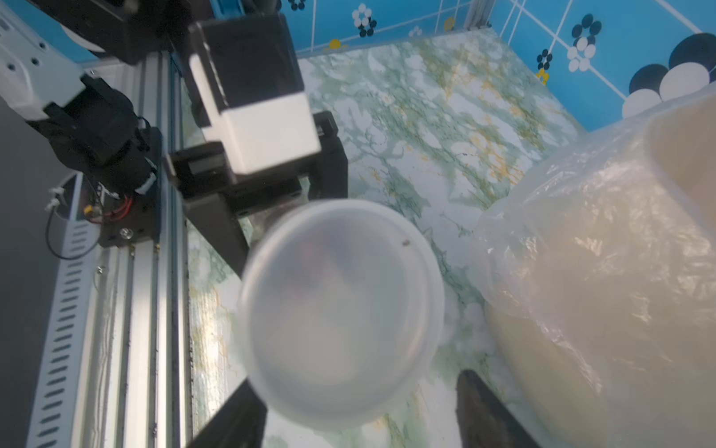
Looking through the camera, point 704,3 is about 0.389m away.
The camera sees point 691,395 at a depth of 0.133m.
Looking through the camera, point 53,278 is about 0.353m away.
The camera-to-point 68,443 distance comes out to 0.286m.
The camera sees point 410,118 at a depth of 0.549m.
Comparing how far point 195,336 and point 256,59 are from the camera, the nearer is point 256,59.
